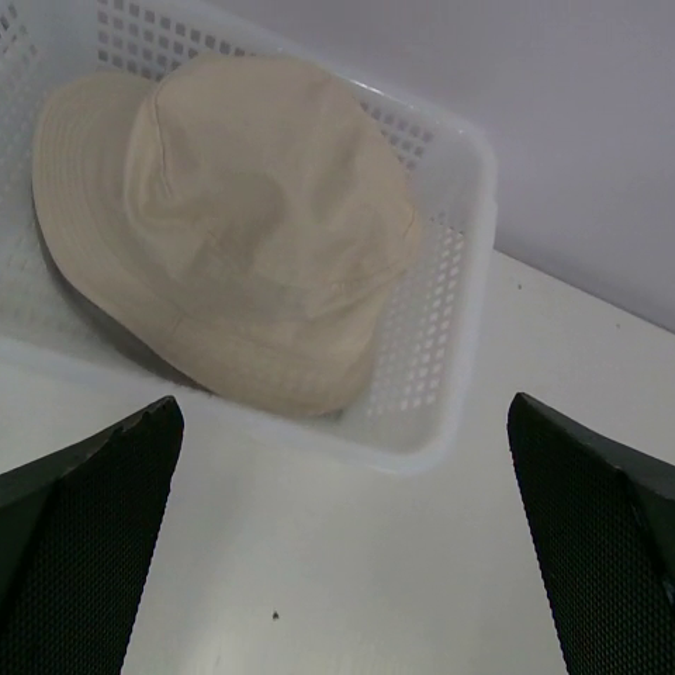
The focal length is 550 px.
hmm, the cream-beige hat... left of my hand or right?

To bring the tool in line with the cream-beige hat, nudge it left.

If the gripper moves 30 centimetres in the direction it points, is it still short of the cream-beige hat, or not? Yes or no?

no

